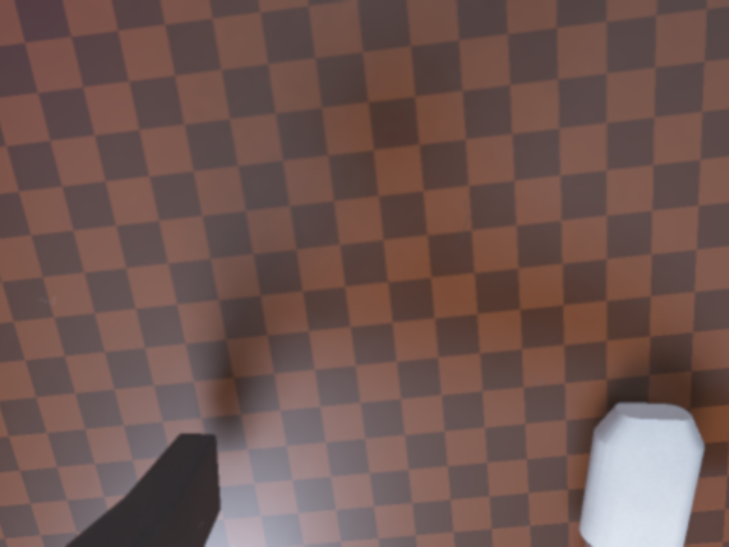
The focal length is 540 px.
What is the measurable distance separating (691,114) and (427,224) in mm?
52

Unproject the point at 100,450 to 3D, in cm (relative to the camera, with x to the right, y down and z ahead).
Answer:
(-5.8, 3.9, 11.9)

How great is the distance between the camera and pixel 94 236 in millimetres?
107

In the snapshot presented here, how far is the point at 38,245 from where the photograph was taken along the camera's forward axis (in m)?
0.108

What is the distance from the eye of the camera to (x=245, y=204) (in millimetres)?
104

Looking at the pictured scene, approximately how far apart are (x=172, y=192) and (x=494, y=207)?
0.062 metres

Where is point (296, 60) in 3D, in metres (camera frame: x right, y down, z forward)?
(-0.012, -0.039, 0.097)

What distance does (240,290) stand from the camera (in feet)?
0.358

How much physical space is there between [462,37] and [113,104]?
0.065m

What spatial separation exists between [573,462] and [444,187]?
0.220ft

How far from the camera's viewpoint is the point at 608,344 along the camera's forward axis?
0.361 feet

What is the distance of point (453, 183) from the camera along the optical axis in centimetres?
10.2

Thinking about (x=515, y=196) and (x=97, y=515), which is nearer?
(x=515, y=196)

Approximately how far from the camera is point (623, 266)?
0.347ft

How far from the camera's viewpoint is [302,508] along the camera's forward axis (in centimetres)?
12.2
